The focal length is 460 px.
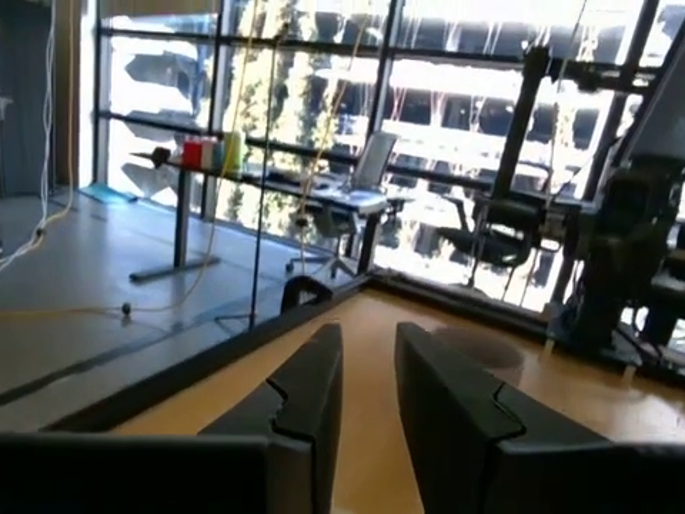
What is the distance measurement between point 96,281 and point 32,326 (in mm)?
641

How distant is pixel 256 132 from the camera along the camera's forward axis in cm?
379.9

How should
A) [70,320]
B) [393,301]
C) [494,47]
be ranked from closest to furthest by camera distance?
[393,301], [70,320], [494,47]

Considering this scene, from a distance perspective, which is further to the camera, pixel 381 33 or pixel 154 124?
pixel 154 124

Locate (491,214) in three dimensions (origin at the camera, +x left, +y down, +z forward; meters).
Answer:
(-0.417, -0.118, 1.324)

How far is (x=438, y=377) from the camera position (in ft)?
0.252

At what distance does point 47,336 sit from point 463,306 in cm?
204.6

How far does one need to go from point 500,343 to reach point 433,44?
314.4cm

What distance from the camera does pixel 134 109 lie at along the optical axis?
14.126 feet

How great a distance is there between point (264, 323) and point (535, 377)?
36.9 centimetres

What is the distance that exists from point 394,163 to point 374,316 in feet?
9.213

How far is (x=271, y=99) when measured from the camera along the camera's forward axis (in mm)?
3669

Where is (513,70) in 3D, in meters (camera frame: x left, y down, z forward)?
(-1.092, -1.198, 3.036)

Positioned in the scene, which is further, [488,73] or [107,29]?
[107,29]

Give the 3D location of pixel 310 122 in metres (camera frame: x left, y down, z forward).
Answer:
(0.255, -1.054, 3.613)

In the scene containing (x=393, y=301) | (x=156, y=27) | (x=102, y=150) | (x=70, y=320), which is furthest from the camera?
(x=102, y=150)

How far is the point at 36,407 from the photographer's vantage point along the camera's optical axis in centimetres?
161.0

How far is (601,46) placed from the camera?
9.046 feet

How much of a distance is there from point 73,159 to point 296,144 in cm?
231.0

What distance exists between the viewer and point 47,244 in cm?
318.3

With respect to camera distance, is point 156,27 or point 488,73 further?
point 156,27

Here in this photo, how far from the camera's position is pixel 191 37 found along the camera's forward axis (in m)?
3.926

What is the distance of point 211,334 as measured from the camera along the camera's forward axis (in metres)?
2.390
